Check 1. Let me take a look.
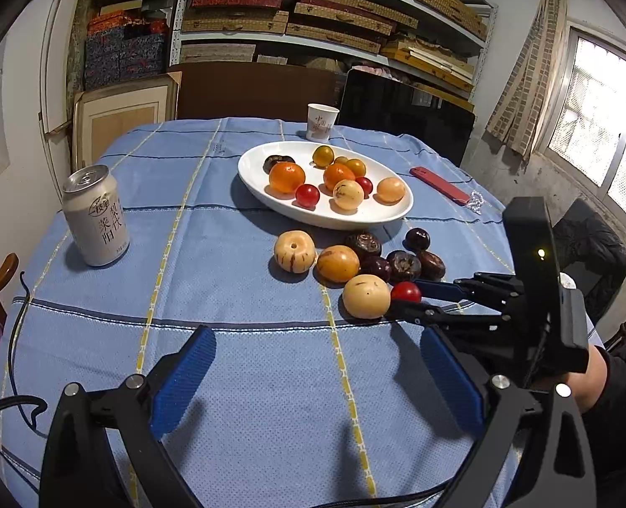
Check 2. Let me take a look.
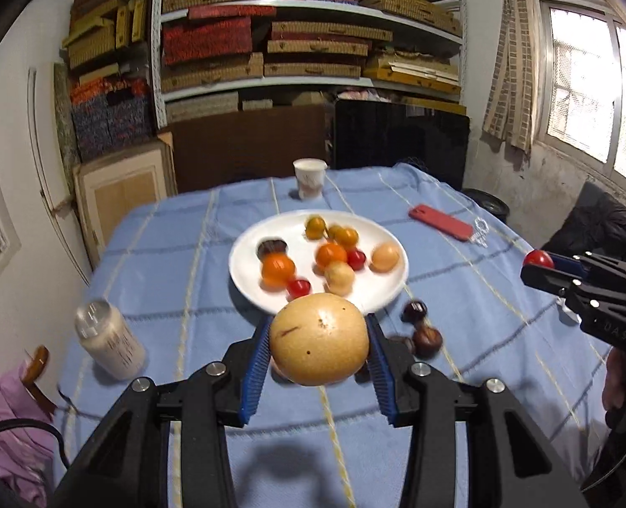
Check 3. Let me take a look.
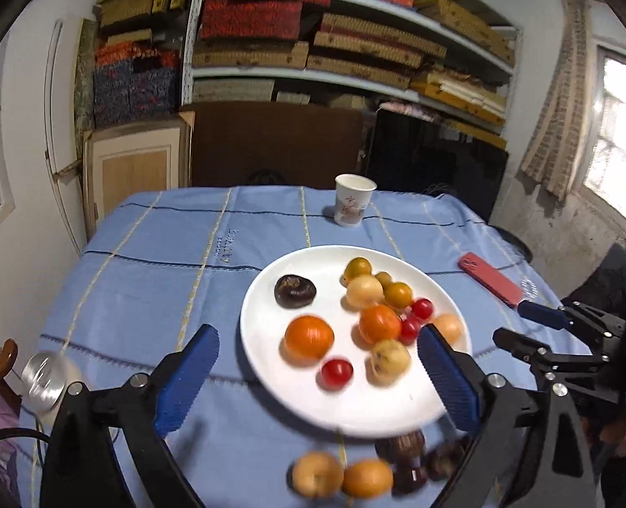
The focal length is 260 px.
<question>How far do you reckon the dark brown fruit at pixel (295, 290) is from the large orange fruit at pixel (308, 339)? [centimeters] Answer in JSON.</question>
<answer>{"estimate_cm": 7.8}</answer>
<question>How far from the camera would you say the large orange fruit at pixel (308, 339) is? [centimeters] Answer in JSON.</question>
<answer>{"estimate_cm": 22.1}</answer>
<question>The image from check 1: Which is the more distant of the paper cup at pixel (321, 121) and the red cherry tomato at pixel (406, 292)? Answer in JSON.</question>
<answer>{"estimate": "paper cup"}</answer>
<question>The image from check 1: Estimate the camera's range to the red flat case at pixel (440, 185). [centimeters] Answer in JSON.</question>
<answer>{"estimate_cm": 51.2}</answer>
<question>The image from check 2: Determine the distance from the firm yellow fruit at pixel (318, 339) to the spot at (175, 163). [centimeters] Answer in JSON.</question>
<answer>{"estimate_cm": 137.3}</answer>
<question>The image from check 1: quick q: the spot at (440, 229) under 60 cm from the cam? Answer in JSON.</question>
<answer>{"estimate": true}</answer>
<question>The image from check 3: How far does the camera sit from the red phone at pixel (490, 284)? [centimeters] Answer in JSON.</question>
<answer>{"estimate_cm": 38.3}</answer>
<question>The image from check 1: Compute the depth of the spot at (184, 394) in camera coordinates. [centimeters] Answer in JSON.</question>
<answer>{"estimate_cm": 7.6}</answer>
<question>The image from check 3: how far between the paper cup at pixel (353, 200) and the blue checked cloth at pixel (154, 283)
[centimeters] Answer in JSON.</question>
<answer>{"estimate_cm": 34.5}</answer>
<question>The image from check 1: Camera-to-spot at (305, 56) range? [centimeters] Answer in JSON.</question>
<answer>{"estimate_cm": 112.6}</answer>
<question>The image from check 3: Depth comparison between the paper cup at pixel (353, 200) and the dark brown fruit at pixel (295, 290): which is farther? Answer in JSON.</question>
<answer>{"estimate": "paper cup"}</answer>
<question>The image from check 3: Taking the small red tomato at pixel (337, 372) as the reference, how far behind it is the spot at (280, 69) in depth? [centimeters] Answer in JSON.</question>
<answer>{"estimate_cm": 75.7}</answer>
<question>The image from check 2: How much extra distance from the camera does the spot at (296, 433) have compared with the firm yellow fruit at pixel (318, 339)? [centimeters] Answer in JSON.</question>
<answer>{"estimate_cm": 11.1}</answer>
